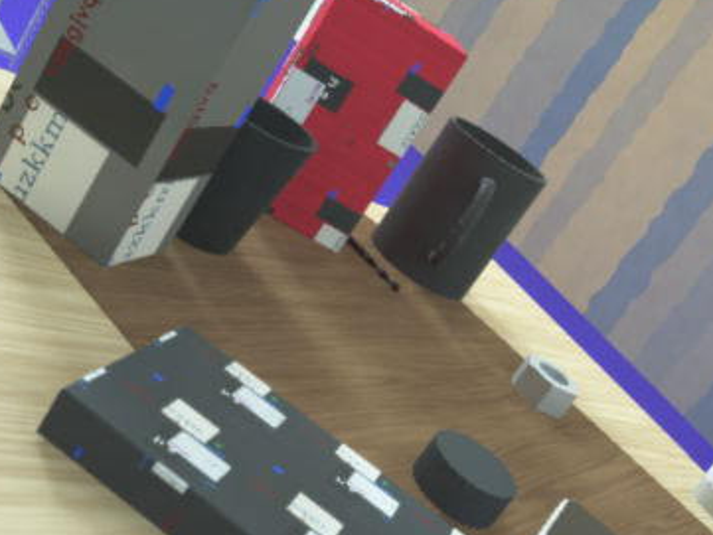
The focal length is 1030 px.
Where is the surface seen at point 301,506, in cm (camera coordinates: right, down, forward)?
(-2.0, 8.7, 37.2)

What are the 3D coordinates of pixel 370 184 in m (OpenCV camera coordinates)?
(0.009, -0.055, 0.685)

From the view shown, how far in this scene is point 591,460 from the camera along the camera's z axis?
64.6 centimetres

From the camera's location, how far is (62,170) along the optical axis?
0.488 meters

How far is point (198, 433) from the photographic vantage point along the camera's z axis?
0.374 meters

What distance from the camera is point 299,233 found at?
693 mm

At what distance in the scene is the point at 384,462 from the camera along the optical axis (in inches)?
19.07

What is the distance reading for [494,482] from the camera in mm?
484

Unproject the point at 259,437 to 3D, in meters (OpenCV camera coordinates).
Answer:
(-0.037, 0.066, 0.397)

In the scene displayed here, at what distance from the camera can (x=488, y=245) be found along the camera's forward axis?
74.8 cm

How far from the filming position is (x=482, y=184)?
70.4 centimetres

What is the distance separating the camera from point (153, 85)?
0.467 metres
